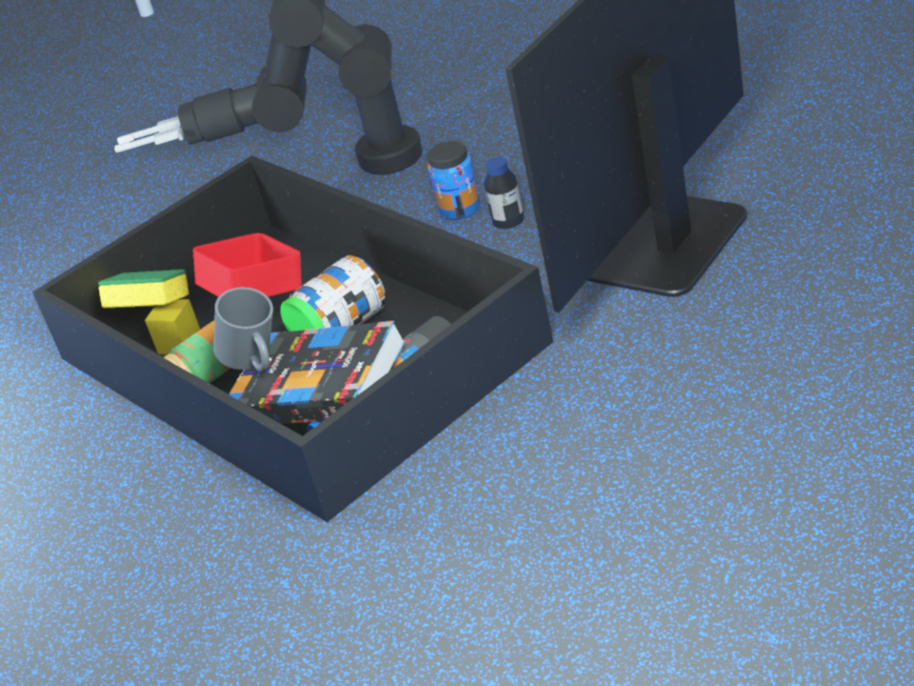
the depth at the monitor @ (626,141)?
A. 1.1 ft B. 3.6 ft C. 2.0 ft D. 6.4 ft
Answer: D. 6.4 ft
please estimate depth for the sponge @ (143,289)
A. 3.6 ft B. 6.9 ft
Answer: B. 6.9 ft
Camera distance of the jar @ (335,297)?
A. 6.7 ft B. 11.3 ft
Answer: A. 6.7 ft
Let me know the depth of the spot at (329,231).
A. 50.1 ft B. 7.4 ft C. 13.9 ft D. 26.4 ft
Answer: B. 7.4 ft
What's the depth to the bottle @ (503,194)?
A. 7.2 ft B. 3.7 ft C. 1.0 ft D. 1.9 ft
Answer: A. 7.2 ft
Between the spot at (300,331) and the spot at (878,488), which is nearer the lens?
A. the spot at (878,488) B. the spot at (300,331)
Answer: A. the spot at (878,488)
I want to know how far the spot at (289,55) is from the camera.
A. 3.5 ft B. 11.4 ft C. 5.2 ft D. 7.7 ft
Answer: D. 7.7 ft
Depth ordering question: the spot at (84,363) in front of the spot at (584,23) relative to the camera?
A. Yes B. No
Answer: B. No
